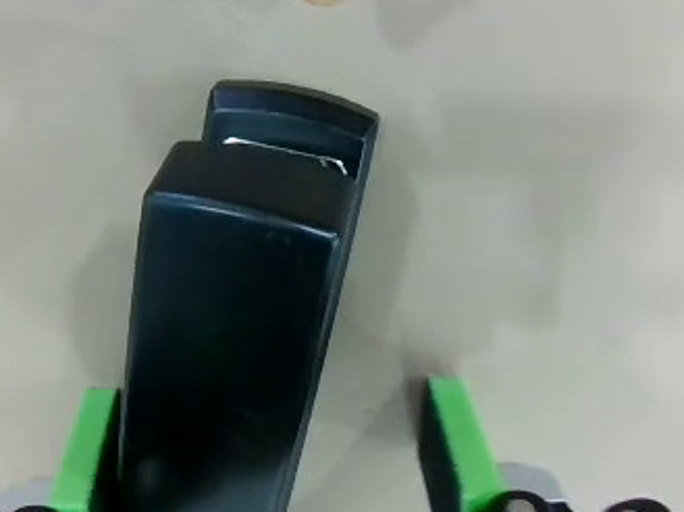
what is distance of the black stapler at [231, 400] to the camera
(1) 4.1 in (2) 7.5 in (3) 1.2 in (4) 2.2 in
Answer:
1
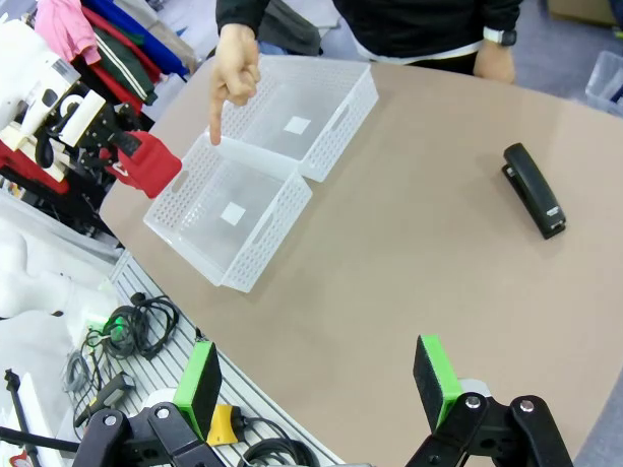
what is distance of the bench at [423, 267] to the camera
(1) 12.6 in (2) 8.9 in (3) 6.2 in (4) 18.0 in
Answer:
4
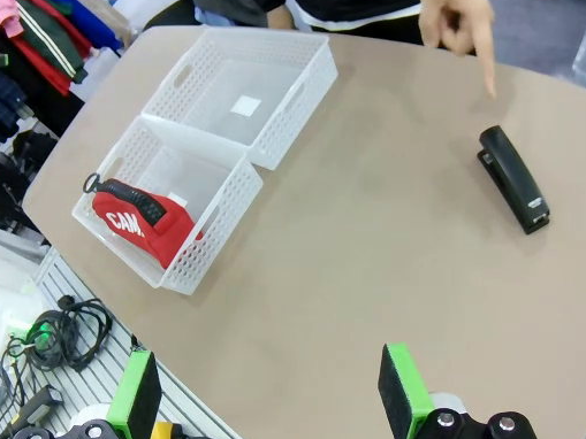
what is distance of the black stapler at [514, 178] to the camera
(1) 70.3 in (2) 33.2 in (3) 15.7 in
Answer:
3
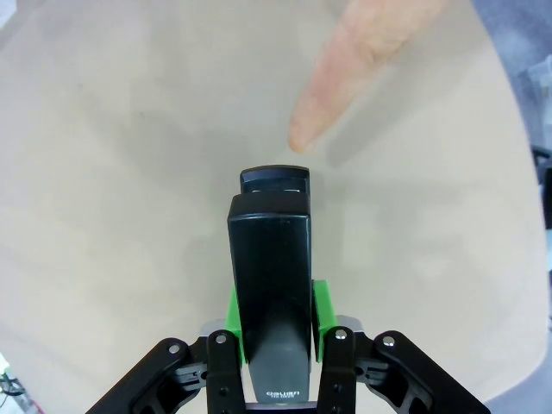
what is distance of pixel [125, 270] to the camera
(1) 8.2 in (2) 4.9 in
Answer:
1
